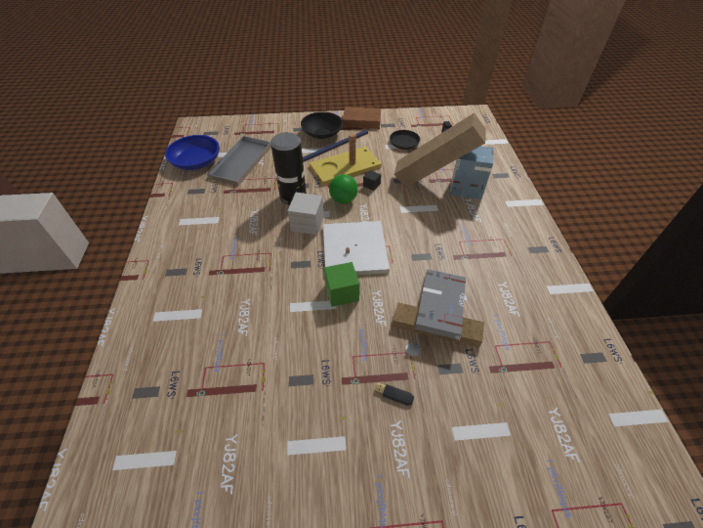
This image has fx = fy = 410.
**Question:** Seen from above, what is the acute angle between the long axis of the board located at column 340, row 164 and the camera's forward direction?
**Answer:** 63 deg.

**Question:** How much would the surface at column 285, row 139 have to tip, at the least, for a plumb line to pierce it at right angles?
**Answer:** 0 deg.

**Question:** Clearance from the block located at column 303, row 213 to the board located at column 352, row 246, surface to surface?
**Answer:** 0.6 cm.

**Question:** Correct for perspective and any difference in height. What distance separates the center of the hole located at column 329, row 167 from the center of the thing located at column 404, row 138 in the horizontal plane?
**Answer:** 20.0 cm.

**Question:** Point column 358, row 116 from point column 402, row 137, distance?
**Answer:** 11.9 cm.

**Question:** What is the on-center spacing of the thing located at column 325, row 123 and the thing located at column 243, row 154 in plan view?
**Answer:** 20.4 cm.

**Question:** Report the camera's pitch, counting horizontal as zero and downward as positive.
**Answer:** 50 deg.

